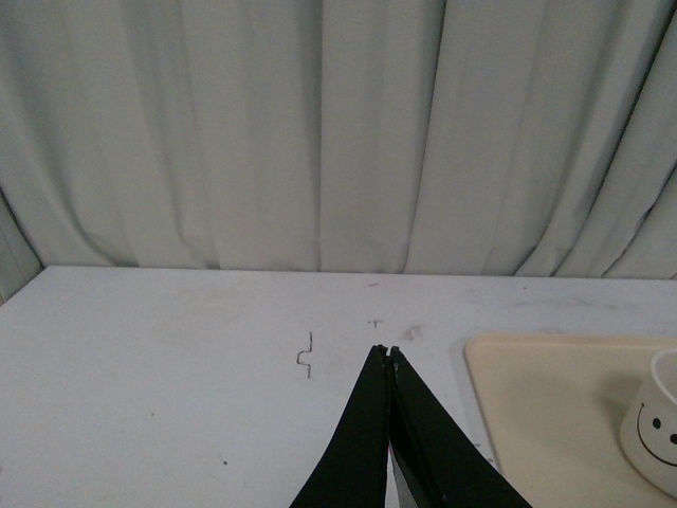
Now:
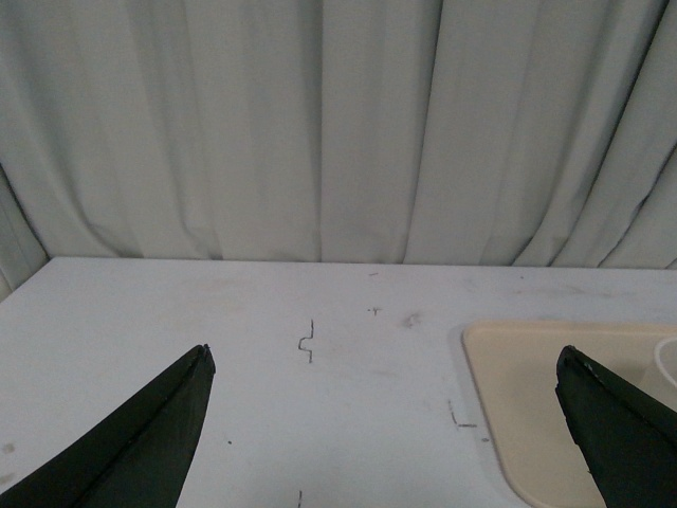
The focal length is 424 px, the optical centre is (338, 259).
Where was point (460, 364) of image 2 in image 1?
[462, 379]
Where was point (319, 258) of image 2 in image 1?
[319, 268]
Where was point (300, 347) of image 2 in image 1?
[299, 361]
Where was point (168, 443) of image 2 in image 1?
on the gripper
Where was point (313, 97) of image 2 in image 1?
[312, 106]
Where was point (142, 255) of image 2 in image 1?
[137, 264]
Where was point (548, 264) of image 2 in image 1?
[551, 274]
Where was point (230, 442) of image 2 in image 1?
[225, 463]
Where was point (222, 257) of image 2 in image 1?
[219, 267]
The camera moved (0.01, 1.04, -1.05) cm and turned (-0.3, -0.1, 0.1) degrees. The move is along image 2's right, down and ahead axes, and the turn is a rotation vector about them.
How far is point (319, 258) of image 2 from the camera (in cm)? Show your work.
Same point in image 1: (319, 268)
Lens distortion: small
Corrected for the turn = (319, 268) rotated by (0.3, 0.1, -0.1) degrees = (320, 266)
Parallax in y = 266 - 258 = 8 px, too small to triangulate
Depth by eye ~ 59.6 cm
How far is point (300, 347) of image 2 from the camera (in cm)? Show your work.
Same point in image 1: (299, 361)
Lens distortion: small
Corrected for the turn = (299, 361) rotated by (0.3, 0.1, -0.1) degrees = (300, 359)
Parallax in y = 359 - 347 = 12 px
Pixels from centre = 359 - 259 = 100 px
Depth = (focal length * move down - pixels from centre * move ahead) / parallax = (424 * 1.04 - 100 * (-1.05)) / 12 = (440.96 - (-105)) / 12 = 545.96 / 12 = 45.5 cm
